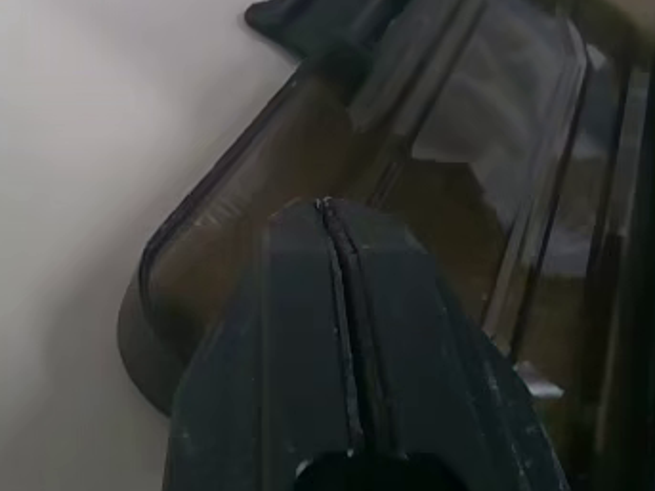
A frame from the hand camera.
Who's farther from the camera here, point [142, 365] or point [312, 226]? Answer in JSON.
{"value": "point [142, 365]"}
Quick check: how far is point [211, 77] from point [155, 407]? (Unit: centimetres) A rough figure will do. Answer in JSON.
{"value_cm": 7}
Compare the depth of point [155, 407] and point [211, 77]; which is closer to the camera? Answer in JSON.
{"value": "point [155, 407]"}
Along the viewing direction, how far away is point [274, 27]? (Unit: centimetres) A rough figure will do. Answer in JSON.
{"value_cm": 16}
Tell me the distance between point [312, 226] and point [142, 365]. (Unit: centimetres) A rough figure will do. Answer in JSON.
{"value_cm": 4}
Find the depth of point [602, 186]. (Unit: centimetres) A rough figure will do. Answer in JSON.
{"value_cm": 17}
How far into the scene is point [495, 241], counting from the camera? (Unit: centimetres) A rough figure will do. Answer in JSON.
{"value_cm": 14}
